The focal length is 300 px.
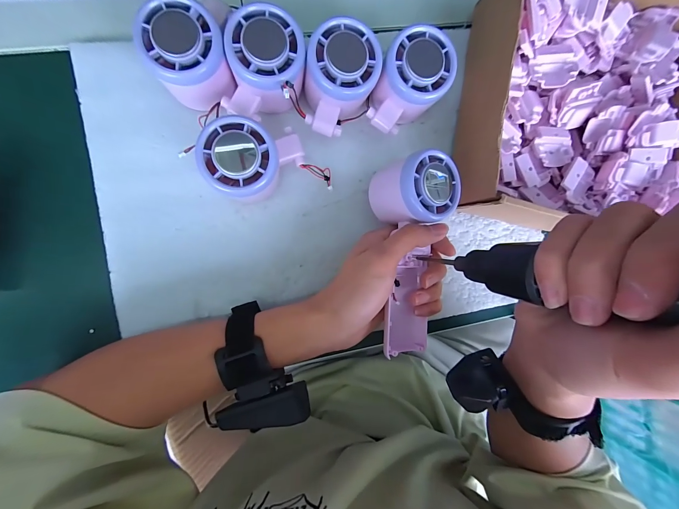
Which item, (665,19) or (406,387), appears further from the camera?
(406,387)

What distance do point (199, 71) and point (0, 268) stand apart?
245 millimetres

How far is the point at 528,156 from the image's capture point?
26.8 centimetres

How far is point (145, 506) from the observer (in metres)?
0.20

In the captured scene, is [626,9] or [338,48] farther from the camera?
[626,9]

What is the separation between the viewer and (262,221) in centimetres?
26.2

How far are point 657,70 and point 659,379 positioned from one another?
29.1 cm

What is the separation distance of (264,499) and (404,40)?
35.0 cm

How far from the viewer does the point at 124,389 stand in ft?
0.68

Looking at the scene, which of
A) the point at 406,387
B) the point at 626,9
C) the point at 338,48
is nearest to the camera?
the point at 338,48

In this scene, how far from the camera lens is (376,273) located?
0.21 meters

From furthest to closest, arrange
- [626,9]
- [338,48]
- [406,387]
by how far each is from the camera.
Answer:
[406,387] → [626,9] → [338,48]

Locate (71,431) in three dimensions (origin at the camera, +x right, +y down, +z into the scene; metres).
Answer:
(-0.163, 0.108, 0.180)

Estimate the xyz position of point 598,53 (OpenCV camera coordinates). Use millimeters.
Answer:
(226, -175, 258)

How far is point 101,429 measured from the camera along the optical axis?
0.19 m

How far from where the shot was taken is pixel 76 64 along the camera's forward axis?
234 millimetres

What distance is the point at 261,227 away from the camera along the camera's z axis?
0.26 metres

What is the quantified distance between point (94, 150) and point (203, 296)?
146 mm

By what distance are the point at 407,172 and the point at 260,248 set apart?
139mm

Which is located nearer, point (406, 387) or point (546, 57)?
point (546, 57)

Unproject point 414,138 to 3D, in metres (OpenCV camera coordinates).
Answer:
(0.070, -0.109, 0.279)

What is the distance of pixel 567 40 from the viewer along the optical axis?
0.26m

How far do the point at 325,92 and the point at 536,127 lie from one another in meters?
0.20
